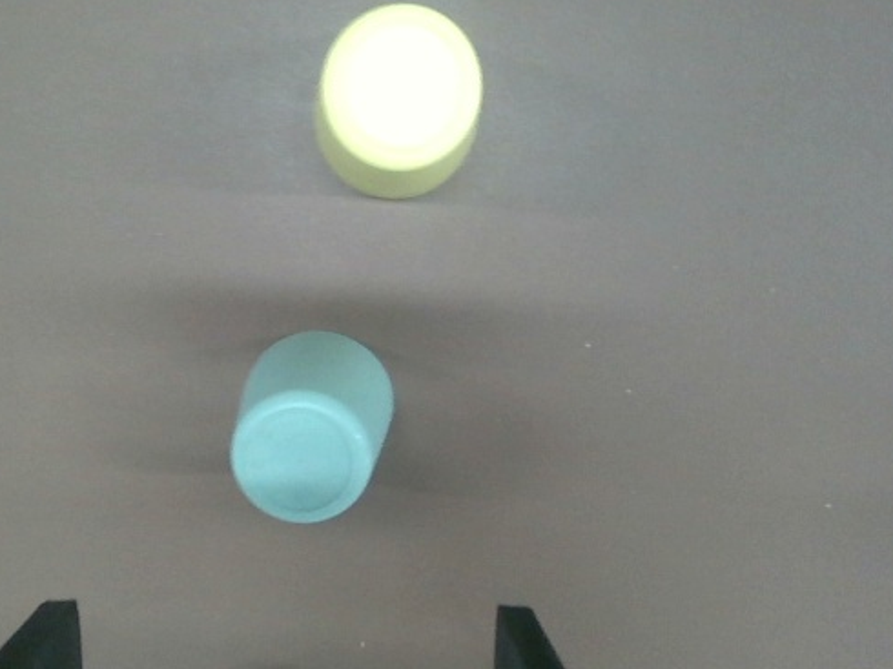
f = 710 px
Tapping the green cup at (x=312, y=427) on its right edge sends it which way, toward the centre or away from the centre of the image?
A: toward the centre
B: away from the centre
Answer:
B: away from the centre
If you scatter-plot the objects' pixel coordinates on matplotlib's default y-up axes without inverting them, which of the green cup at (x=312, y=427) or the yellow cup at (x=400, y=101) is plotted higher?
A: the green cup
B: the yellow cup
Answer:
A: the green cup
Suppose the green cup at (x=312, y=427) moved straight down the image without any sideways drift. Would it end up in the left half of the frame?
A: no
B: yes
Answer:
B: yes
